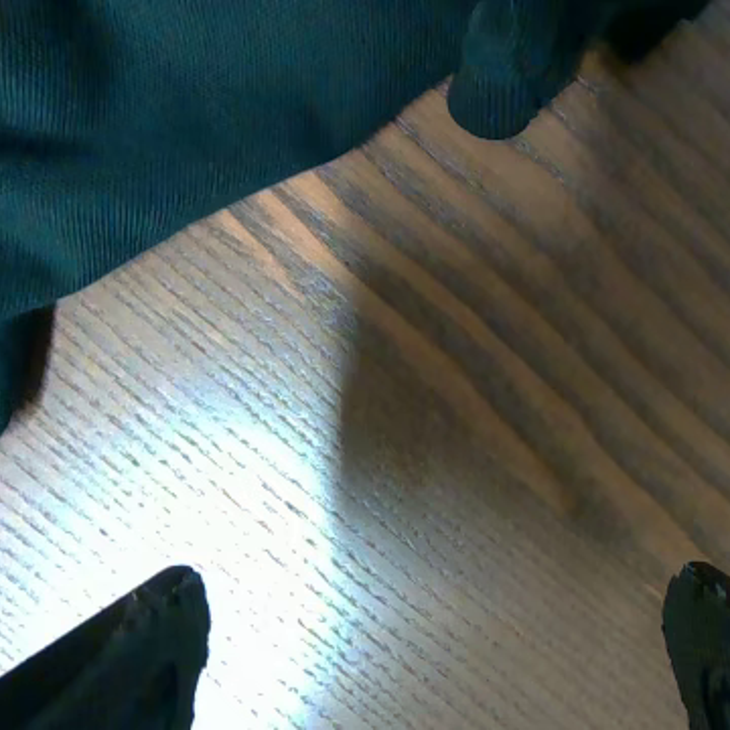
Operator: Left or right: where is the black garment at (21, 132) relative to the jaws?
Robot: left
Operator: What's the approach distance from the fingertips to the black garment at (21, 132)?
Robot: 2.1in
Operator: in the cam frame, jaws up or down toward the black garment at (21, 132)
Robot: up
